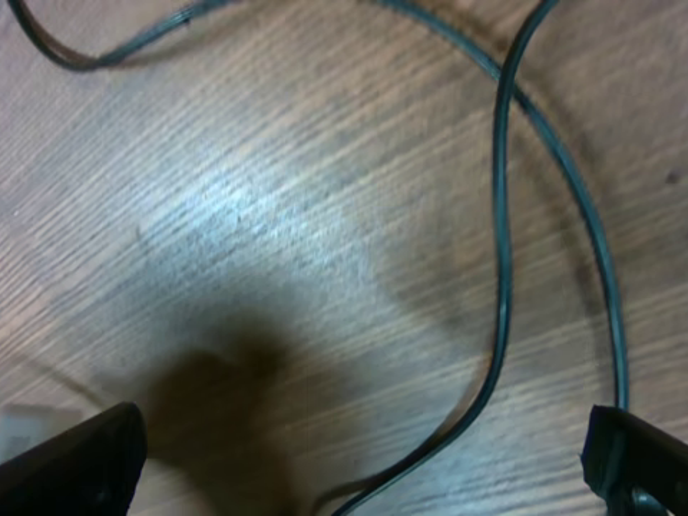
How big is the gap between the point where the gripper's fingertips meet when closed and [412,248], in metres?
0.061

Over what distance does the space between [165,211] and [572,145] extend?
138 mm

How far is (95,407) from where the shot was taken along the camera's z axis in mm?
215

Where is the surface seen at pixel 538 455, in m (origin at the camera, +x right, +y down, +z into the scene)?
(0.060, 0.061, 0.139)

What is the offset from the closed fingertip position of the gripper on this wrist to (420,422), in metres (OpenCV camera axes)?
(0.020, 0.020, 0.058)

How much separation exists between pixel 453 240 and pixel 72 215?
15.4 cm

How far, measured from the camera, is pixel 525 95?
119 millimetres

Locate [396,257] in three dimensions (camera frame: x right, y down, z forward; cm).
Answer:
(1.6, 0.0, 14.3)

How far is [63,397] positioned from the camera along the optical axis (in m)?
0.222

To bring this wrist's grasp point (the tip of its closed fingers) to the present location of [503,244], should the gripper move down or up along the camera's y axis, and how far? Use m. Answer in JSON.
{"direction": "up", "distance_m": 0.038}

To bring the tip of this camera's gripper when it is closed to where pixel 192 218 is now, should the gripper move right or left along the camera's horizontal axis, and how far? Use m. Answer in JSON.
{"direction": "left", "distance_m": 0.060}

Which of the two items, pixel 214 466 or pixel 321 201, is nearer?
pixel 321 201

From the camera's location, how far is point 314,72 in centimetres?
14.1

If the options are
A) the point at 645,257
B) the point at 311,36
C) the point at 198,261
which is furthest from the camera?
the point at 198,261

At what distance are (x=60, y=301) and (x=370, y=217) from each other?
14.9 centimetres

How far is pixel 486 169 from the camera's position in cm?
12.7

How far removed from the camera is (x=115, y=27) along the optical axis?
16.6cm

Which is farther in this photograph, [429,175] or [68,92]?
[68,92]

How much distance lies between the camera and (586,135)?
0.116 m

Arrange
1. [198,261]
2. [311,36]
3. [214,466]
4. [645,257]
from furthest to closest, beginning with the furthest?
[214,466]
[198,261]
[311,36]
[645,257]

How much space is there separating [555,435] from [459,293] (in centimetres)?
5.2

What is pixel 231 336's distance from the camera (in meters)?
0.175

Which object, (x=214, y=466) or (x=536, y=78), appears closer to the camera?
(x=536, y=78)

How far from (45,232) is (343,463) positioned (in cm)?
15.5

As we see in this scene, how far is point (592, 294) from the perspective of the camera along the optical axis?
12.3 cm

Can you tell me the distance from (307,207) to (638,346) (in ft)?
0.345

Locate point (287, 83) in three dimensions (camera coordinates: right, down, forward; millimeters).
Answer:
(-17, -54, 145)
